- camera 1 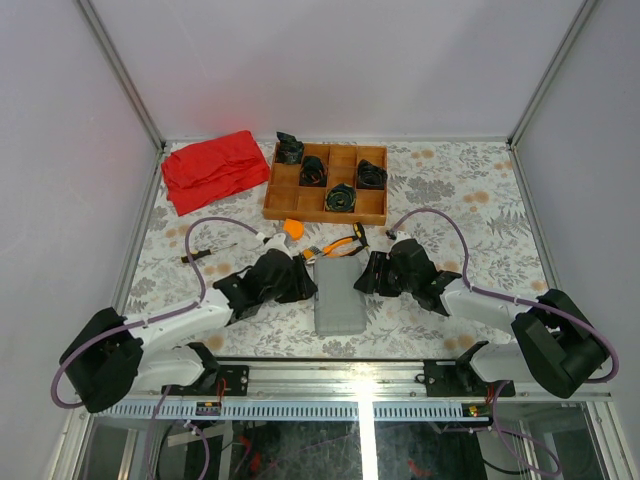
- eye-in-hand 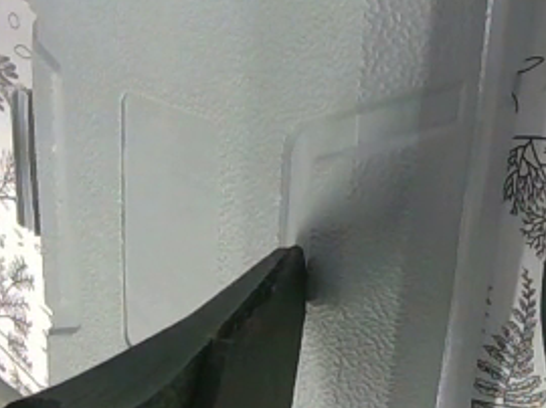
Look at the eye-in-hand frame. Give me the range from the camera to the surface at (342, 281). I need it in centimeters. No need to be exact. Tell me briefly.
14 cm.
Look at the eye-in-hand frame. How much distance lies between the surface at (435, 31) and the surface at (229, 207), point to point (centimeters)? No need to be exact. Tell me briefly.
Roughly 6 cm.
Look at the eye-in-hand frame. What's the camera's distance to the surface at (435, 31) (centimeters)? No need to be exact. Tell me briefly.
Around 12 cm.
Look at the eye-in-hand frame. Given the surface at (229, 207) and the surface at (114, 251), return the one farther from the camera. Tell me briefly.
The surface at (114, 251) is farther.
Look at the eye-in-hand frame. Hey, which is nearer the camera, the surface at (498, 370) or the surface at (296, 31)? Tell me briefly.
Looks like the surface at (296, 31).
